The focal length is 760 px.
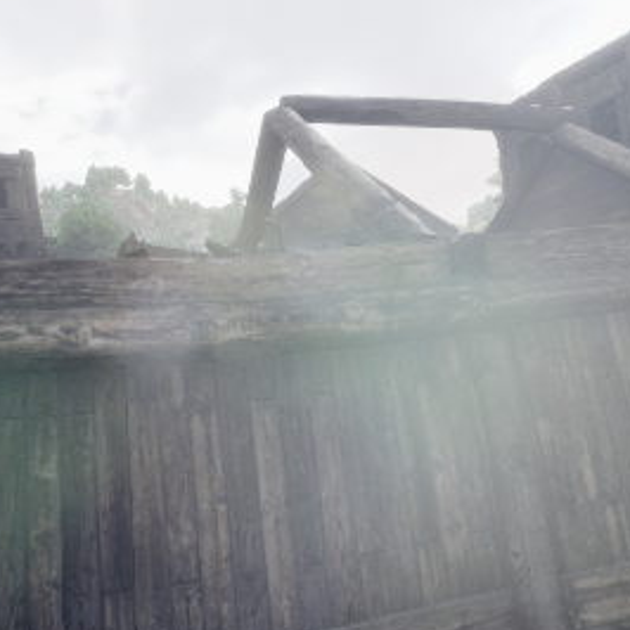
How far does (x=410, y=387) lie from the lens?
645cm

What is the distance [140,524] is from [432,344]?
109 inches

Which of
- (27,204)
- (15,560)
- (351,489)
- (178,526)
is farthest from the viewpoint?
(27,204)

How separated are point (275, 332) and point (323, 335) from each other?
1.32 feet

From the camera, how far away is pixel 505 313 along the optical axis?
22.1 feet

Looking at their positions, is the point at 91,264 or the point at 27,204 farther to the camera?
the point at 27,204

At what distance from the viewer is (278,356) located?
20.2ft

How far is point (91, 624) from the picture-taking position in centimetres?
540

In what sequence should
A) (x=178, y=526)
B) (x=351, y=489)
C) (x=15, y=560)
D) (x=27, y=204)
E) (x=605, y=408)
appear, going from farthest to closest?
(x=27, y=204) > (x=605, y=408) > (x=351, y=489) > (x=178, y=526) > (x=15, y=560)

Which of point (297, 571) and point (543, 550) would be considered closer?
point (297, 571)

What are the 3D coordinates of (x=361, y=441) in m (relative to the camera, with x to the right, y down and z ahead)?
(0.35, 0.99, 6.23)

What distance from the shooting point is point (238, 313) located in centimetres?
599

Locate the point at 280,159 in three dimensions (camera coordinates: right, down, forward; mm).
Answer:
(-583, -2538, 12054)

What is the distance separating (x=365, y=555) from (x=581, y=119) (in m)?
9.20

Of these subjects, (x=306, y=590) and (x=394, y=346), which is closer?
(x=306, y=590)

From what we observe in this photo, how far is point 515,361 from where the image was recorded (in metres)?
6.78

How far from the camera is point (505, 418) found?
6504 mm

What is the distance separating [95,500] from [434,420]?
276 centimetres

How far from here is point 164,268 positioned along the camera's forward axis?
234 inches

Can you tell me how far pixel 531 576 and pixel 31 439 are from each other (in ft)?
13.1

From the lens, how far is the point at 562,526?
6.62 m

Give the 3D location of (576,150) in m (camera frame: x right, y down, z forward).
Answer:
(4.08, -2.63, 12.03)

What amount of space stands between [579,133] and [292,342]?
806 cm
